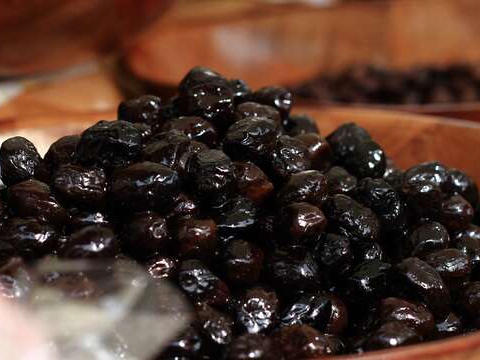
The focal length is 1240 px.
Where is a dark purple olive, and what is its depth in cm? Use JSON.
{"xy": [144, 187], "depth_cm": 41.4}
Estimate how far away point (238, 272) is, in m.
0.41
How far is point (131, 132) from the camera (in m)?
0.45
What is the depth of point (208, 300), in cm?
40.1
